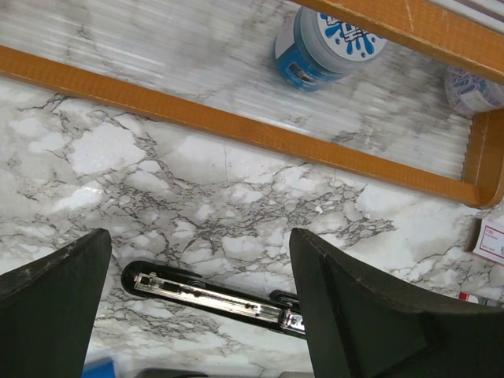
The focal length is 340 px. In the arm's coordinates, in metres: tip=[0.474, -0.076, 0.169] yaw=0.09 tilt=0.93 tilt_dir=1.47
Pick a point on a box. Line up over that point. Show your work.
Box: pixel (494, 242)
Going straight down, the gripper lands at: (164, 220)
Error right in the picture: about 0.355 m
Error up in the picture: about -0.029 m
Picture right, in the arm's axes = (cos(yaw), sin(yaw)) = (cos(0.09), sin(0.09)) = (0.996, 0.090)
Picture up, in the arm's axes = (-sin(yaw), cos(yaw)) = (-0.090, 0.996)
Move = error right * picture right + error up * picture up = 0.355 * (0.996, 0.090) + (-0.029) * (-0.090, 0.996) = (0.356, 0.003) m
Goal = tip + move = (0.474, -0.076) + (0.356, 0.003) = (0.830, -0.073) m
Distance to move = sqrt(0.356^2 + 0.003^2) = 0.356 m
Lined up before the move (within 0.02 m)? 0.356 >= 0.02, so no
